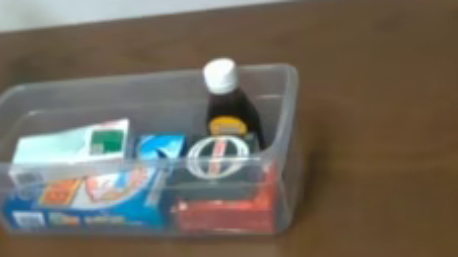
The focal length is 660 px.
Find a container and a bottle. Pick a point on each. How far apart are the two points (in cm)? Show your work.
Container: pixel (187, 197), depth ≈ 56.5 cm
Bottle: pixel (232, 110), depth ≈ 60.8 cm
Difference across the image ≈ 8.2 cm
Depth difference = 60.8 - 56.5 = 4.3 cm
Total distance = sqrt(difference across the image^2 + depth difference^2) = sqrt(8.2^2 + 4.3^2) = 9.3 cm
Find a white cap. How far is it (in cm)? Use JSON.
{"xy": [217, 71], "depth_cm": 59.8}
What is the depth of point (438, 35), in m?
0.744
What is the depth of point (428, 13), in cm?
79.0
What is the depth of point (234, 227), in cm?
57.1
